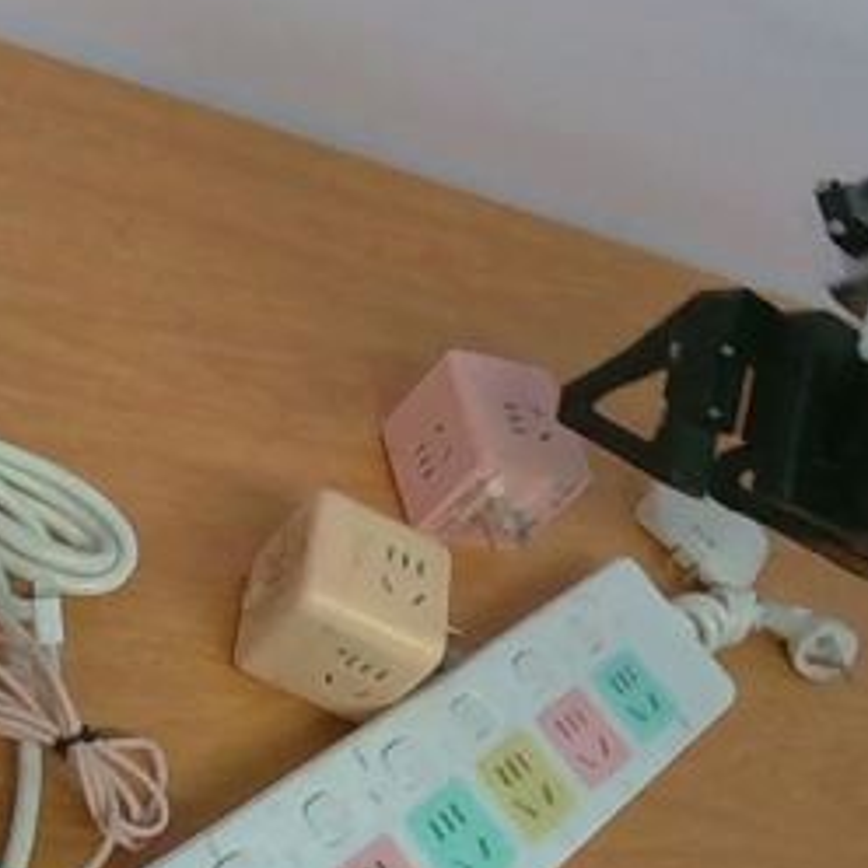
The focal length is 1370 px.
If objects in the photo were listed from top to bottom, which of the pink cube at (484, 453) or the tan cube plug would come earlier?

The pink cube.

Which direction, right or left in the image, do you nudge the tan cube plug to move it nearer the pink cube at (484, 453)?

Right.

With the photo rotated by one half turn, is the tan cube plug to the left or right of the pink cube at (484, 453)?

Right.

In top-left-origin pixel coordinates, would checking whether the y of the tan cube plug is below the y of the pink cube at (484, 453) numerically return true?

No.

